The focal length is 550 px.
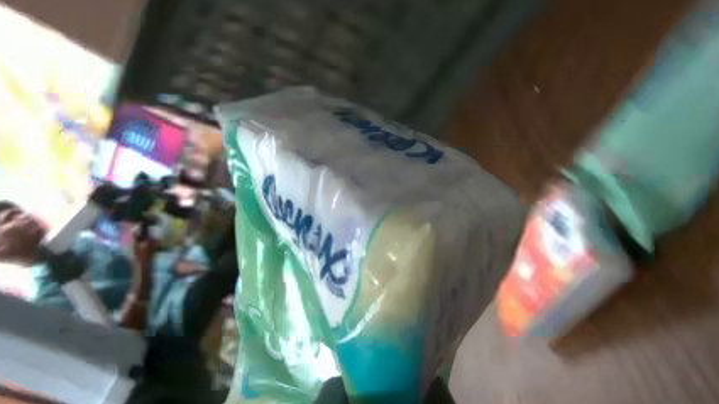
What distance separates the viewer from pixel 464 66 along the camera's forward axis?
498mm

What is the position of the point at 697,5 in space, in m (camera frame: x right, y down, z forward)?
(0.182, -0.106, 0.287)

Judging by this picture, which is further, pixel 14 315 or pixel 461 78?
pixel 461 78

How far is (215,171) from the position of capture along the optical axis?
8.257 ft

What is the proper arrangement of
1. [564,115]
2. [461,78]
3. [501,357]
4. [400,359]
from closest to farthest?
[400,359], [501,357], [564,115], [461,78]

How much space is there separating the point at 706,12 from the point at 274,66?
13.10 inches

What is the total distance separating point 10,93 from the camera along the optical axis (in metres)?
2.32

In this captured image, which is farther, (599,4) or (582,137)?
(599,4)

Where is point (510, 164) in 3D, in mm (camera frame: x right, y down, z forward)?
(108, -27, 389)

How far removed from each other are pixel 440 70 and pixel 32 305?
15.54 inches

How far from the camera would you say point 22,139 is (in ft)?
7.96

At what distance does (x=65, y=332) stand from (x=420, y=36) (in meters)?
0.38

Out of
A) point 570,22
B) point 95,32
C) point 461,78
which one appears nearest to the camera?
point 570,22

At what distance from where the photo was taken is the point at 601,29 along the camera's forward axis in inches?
14.03

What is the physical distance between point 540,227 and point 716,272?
8.0cm

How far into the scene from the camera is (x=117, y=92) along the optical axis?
0.47 m

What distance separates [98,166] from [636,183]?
264.0 centimetres

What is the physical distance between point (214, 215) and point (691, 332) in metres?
2.12

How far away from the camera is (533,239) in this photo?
27.7cm

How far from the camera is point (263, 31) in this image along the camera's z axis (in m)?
0.46

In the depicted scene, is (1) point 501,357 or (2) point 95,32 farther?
(2) point 95,32

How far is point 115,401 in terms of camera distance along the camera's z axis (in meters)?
0.45

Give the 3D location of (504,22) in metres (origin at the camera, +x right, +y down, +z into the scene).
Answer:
(0.127, -0.155, 0.472)
